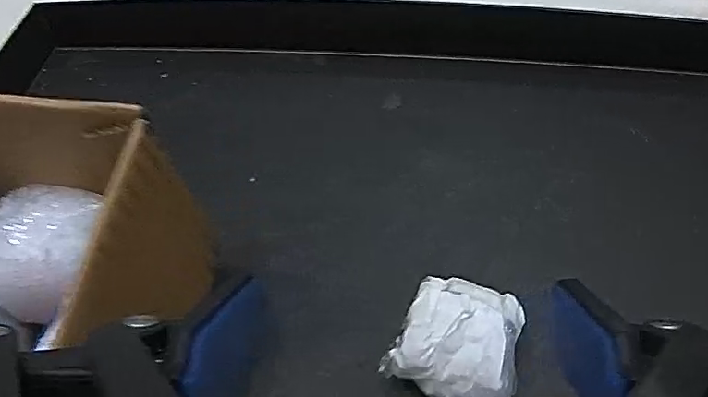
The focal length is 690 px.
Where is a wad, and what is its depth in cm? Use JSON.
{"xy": [458, 351], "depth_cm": 22.2}
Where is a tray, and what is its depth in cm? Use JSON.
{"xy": [384, 14], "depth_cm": 33.6}
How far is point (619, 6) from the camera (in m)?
0.376
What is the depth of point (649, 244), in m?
0.271
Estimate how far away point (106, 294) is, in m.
0.173
